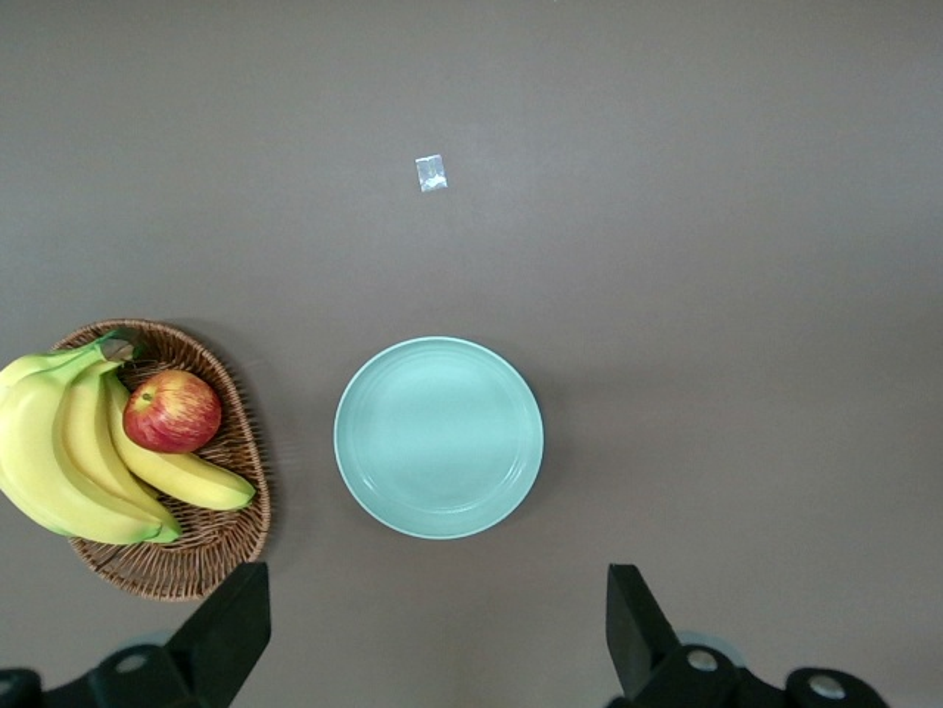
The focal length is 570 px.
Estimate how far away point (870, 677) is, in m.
0.604
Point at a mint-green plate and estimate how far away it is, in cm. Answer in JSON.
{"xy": [436, 424], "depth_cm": 55.7}
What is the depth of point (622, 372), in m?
0.554
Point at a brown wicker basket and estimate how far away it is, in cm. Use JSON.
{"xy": [184, 568], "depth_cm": 57.2}
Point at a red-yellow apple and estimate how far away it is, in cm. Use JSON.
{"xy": [174, 409], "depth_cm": 49.0}
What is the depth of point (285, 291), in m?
0.542
